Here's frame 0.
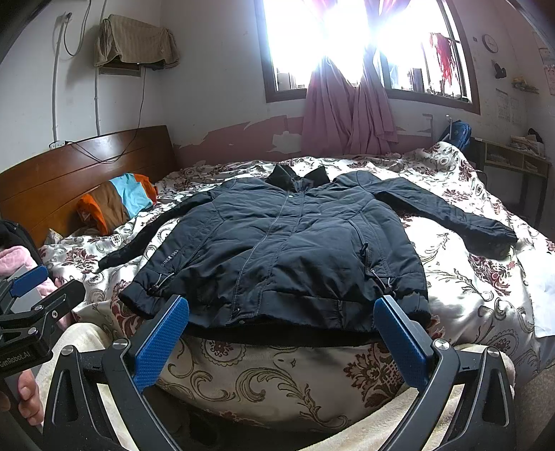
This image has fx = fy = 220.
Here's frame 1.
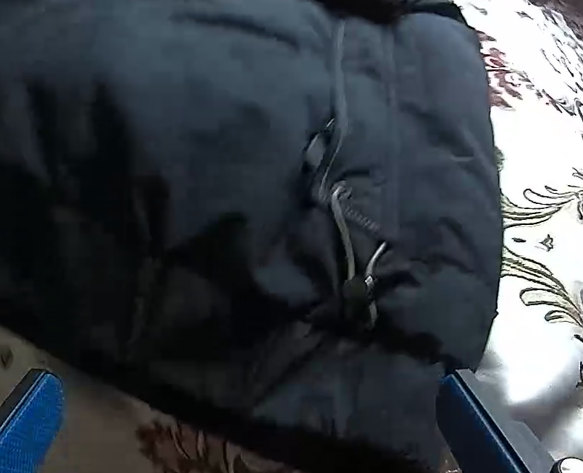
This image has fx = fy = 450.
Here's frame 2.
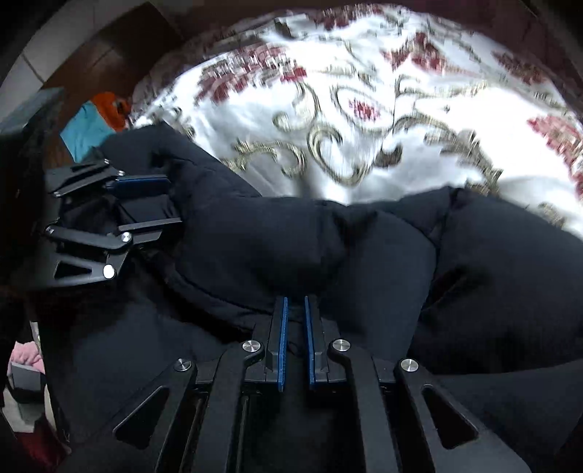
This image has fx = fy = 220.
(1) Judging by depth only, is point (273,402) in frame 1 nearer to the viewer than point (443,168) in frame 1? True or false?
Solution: True
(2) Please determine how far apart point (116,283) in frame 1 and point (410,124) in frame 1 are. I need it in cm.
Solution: 18 cm
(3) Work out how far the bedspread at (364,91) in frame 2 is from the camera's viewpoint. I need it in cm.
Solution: 20 cm
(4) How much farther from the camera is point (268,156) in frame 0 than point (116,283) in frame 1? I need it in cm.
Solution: 137 cm
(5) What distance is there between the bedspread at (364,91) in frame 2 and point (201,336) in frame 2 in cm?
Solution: 28 cm
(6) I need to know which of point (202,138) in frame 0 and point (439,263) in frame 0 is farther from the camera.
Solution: Point (202,138) in frame 0
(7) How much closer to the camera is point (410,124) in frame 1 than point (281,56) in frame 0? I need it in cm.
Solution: 100 cm
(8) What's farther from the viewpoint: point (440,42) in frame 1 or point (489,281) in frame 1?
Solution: Point (440,42) in frame 1
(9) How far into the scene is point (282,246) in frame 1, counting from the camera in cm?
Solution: 18 cm
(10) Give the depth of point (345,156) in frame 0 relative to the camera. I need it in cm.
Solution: 130 cm
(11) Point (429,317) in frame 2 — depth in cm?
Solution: 9 cm
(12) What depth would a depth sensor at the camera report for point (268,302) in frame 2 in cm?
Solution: 11 cm
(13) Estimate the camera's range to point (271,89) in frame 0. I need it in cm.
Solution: 133 cm
